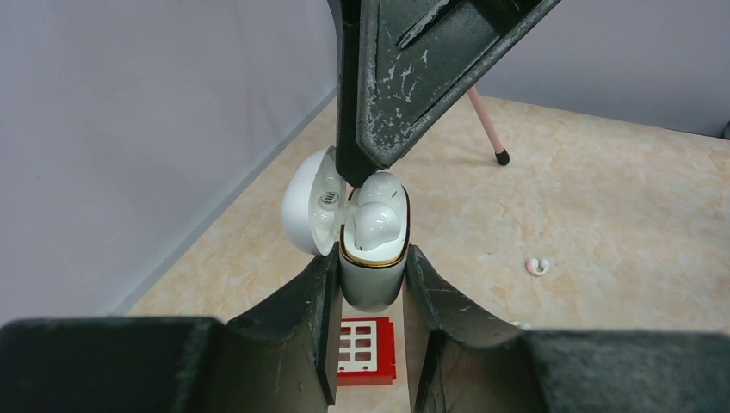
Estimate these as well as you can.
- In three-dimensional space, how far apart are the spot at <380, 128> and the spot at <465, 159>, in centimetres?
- around 54.9 centimetres
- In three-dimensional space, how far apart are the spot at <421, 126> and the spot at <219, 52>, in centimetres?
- around 54.5 centimetres
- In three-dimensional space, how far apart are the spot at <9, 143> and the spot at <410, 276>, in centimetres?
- around 45.1 centimetres
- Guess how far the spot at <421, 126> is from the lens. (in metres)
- around 0.111 metres
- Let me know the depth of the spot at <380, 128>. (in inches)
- around 4.3 inches
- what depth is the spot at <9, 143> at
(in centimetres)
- around 36.1 centimetres
